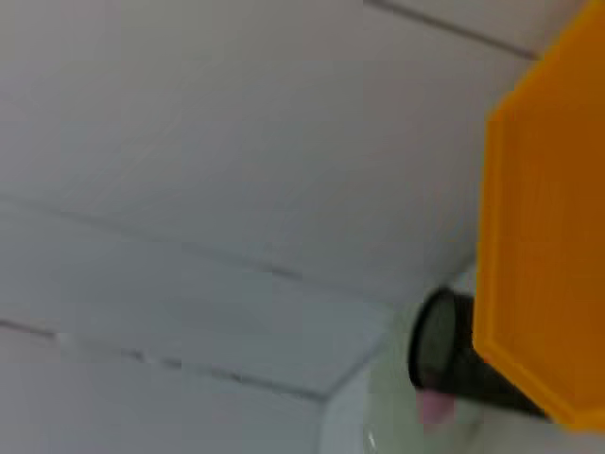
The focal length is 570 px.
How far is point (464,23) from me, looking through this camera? roughly 16.6 in
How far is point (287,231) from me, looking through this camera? roughly 25.7 in
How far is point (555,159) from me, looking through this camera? roughly 15.6 in
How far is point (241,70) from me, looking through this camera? roughly 19.0 in
